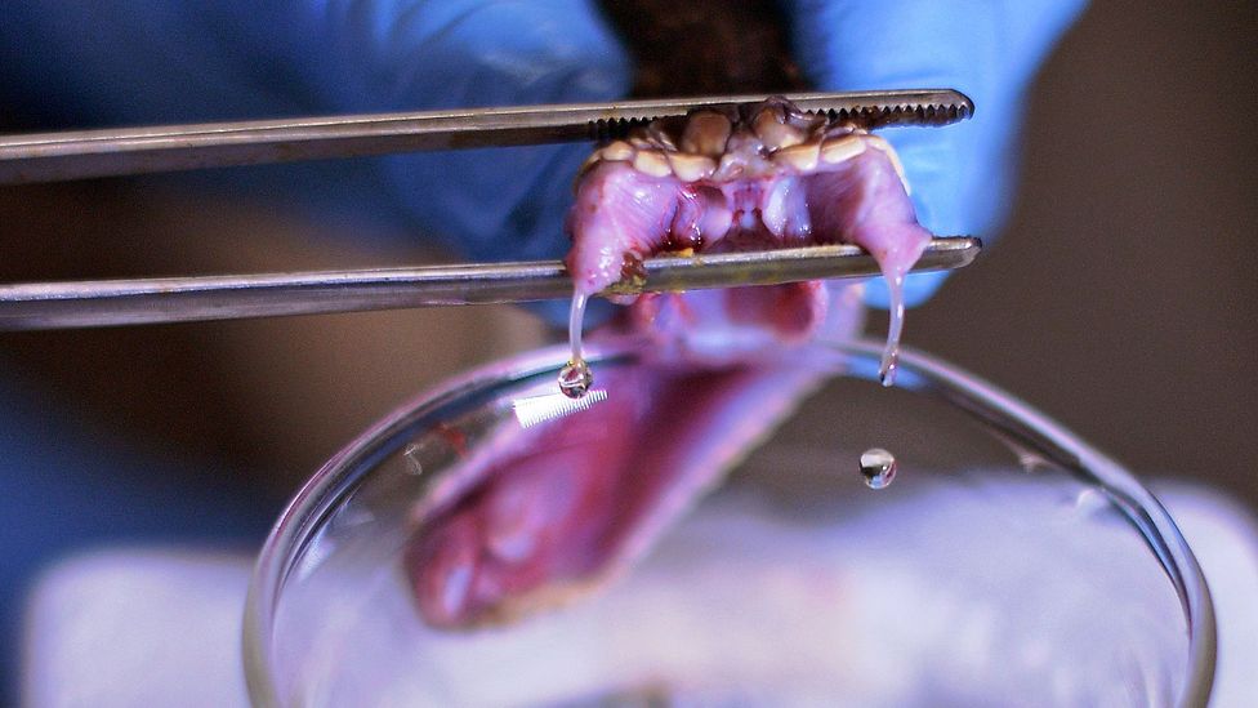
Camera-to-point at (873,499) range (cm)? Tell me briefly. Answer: Approximately 12 cm.
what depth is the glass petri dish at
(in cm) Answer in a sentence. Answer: It's roughly 13 cm from the lens.
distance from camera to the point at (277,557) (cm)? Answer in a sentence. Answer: It's roughly 10 cm from the lens.
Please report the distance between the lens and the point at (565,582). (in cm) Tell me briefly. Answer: 12 cm, roughly.
